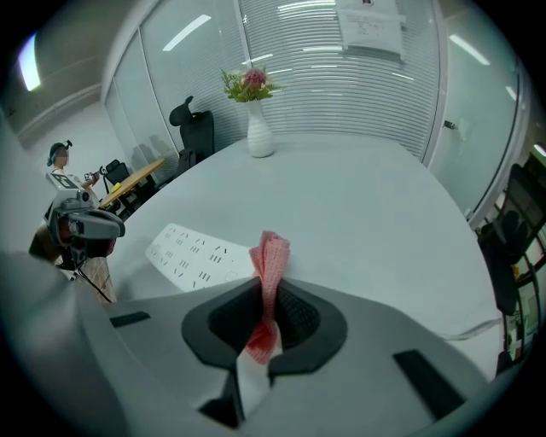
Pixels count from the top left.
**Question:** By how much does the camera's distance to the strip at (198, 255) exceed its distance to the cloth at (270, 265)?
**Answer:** 7.1cm

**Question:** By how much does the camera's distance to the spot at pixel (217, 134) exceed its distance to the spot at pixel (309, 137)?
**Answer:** 34.8cm

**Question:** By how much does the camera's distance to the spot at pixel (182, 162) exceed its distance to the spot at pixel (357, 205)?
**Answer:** 68.4cm

